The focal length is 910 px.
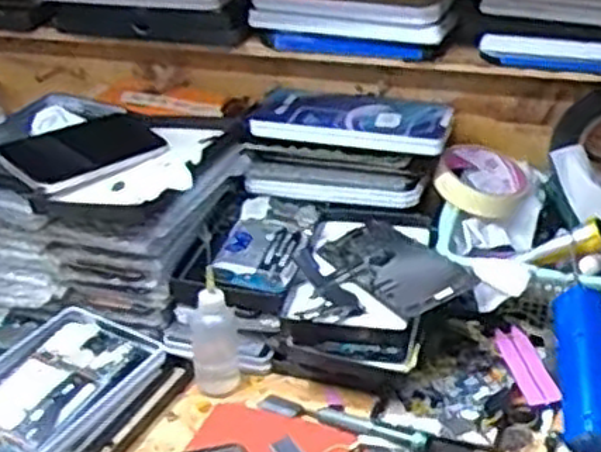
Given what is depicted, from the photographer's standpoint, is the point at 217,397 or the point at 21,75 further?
the point at 21,75

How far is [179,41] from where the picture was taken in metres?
0.863

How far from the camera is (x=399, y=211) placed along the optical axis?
84.7 centimetres

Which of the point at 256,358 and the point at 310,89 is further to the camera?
the point at 310,89

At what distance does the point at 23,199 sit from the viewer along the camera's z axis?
73.4cm

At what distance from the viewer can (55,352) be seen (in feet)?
2.282

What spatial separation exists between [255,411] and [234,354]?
62 millimetres

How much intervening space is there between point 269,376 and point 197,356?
0.061m

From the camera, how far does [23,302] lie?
0.749 m

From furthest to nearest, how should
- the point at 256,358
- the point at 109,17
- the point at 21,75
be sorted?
1. the point at 21,75
2. the point at 109,17
3. the point at 256,358

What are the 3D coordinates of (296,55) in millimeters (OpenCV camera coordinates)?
(-4, -161, 866)

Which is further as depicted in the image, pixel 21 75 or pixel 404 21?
pixel 21 75

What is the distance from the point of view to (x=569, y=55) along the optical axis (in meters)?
0.778

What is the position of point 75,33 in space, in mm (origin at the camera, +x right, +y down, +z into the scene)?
(-216, -185, 885)

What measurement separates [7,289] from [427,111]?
40.6 cm

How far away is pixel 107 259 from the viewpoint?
74.5cm

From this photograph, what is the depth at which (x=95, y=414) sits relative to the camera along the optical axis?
0.659 metres

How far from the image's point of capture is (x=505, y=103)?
0.875 m

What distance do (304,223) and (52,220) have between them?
22.8cm

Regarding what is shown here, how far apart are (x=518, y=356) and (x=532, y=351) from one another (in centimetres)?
1.5

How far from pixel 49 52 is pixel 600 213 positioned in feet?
1.843

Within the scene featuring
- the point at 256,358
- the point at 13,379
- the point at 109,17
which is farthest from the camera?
the point at 109,17

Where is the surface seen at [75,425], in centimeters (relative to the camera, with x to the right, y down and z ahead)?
(-16.1, 14.3, 64.5)
